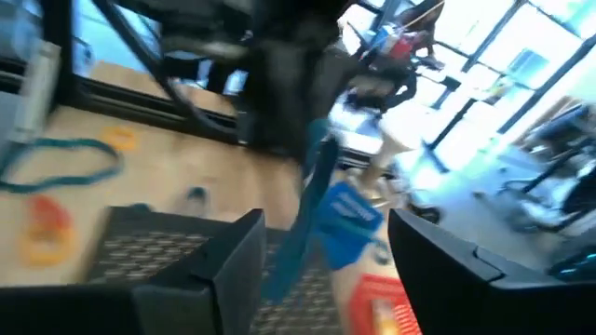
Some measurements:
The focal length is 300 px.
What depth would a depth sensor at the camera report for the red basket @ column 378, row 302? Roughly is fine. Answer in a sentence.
Seen from the camera, the red basket @ column 378, row 302 lies at a depth of 468mm.

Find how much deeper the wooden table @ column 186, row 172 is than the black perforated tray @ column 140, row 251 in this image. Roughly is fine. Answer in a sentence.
Depth-wise, the wooden table @ column 186, row 172 exceeds the black perforated tray @ column 140, row 251 by 266mm.

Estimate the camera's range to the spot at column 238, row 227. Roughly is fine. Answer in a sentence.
Looking through the camera, the spot at column 238, row 227 is about 87mm away.

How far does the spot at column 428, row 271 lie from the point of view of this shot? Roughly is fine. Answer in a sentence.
From the look of it, the spot at column 428, row 271 is 79mm from the camera.

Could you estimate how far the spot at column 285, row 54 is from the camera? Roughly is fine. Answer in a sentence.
The z-distance from the camera to the spot at column 285, row 54 is 198mm.

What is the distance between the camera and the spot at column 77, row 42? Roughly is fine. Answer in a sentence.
The distance between the lens and the spot at column 77, row 42 is 461mm.

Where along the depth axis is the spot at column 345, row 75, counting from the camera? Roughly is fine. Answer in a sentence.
Along the camera's viewing axis, the spot at column 345, row 75 is 229mm out.

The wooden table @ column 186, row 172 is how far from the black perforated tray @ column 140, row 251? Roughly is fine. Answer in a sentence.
The real-world distance between the black perforated tray @ column 140, row 251 and the wooden table @ column 186, row 172 is approximately 280mm.

